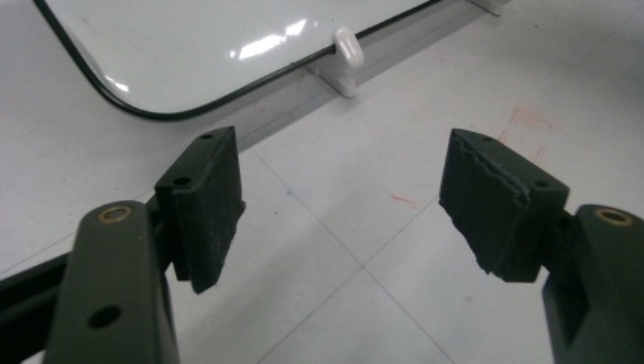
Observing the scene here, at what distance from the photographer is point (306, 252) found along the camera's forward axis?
0.15 m

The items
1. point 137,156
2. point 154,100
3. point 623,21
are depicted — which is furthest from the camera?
point 623,21

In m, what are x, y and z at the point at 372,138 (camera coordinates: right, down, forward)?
(0.029, -0.025, 0.188)

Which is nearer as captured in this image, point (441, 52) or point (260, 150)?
point (260, 150)

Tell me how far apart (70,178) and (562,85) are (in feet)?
1.01

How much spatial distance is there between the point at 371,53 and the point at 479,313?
0.17m

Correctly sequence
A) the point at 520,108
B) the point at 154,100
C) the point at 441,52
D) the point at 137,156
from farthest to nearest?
the point at 441,52, the point at 520,108, the point at 137,156, the point at 154,100

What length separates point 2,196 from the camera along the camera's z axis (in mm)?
148

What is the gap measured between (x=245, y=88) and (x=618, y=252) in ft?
0.47

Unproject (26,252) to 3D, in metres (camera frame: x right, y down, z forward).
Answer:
(-0.123, 0.029, 0.136)

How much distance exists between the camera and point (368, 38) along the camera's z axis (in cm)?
23.6

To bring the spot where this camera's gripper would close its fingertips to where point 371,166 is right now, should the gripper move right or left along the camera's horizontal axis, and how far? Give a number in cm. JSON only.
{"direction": "right", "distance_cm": 2.2}

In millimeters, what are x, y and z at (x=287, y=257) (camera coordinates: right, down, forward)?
(-15, 33, 146)

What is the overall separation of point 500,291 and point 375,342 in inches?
2.47

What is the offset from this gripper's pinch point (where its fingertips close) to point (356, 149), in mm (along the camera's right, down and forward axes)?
(14, -14, 75)

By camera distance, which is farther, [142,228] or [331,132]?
[331,132]

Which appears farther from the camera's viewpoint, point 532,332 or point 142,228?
point 532,332

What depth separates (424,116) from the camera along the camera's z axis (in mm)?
202

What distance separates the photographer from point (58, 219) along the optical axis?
0.14 m

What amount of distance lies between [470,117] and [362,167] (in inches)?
3.28

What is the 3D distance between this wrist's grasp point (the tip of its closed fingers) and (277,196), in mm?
61

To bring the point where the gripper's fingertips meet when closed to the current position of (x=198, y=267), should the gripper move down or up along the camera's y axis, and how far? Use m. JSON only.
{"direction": "down", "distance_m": 0.026}

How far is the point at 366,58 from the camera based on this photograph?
225mm

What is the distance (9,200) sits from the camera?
14.7 centimetres

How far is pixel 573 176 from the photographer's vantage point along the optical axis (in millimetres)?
188

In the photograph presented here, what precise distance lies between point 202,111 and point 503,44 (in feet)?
0.76

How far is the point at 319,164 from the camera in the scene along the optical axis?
175 millimetres
